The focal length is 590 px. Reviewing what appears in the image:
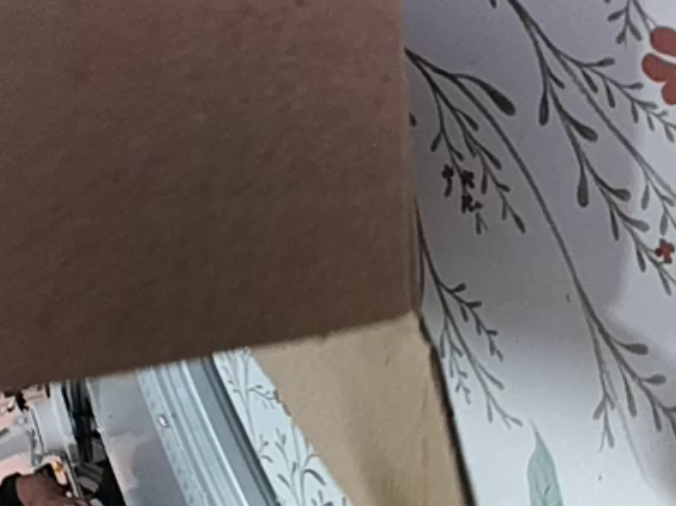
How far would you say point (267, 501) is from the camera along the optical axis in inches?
10.66

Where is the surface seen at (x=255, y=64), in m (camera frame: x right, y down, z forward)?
(-0.008, -0.018, 0.052)

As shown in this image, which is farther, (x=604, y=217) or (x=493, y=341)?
(x=493, y=341)

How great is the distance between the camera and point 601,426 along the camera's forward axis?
106 mm

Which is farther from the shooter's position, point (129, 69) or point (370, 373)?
point (370, 373)

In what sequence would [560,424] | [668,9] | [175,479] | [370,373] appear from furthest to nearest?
[175,479]
[370,373]
[560,424]
[668,9]

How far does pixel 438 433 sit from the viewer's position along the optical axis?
0.15m

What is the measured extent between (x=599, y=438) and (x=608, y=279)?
0.03 meters

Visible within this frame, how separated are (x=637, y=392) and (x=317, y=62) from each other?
0.281ft

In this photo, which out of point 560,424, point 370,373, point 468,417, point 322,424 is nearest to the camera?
point 560,424

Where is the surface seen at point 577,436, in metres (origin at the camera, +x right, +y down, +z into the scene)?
(0.050, 0.039, 0.112)

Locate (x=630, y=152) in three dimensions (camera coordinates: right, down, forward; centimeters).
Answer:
(5.1, -1.8, 9.3)

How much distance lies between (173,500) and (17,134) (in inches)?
18.06

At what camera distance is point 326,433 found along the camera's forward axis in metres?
0.20

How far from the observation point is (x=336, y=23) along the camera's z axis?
54mm

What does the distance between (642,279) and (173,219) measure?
3.21 inches

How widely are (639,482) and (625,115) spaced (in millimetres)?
71

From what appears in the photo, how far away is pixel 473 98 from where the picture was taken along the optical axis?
121 mm

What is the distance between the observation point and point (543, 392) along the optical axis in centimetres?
11.8

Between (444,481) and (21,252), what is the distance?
134mm

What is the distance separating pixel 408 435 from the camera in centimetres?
16.1

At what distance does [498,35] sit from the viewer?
0.11m

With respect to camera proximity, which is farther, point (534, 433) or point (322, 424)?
point (322, 424)
